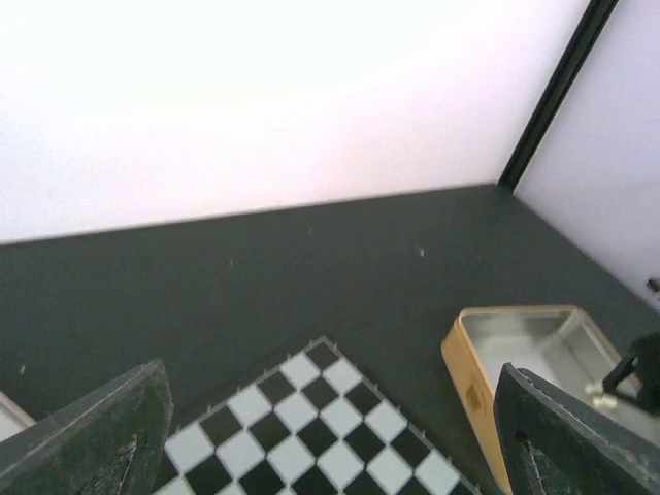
depth at the point at (112,457) (meters) = 0.074
camera-to-point at (503,357) distance (meters) = 0.499
closer: the point at (530,250) or the point at (358,409) = point at (358,409)
foreground pick, the point at (196,381) vs the point at (279,92) = point at (196,381)
distance camera to the point at (265,417) (meters) = 0.380
the point at (112,457) ↔ the point at (265,417) distance (meters) = 0.330
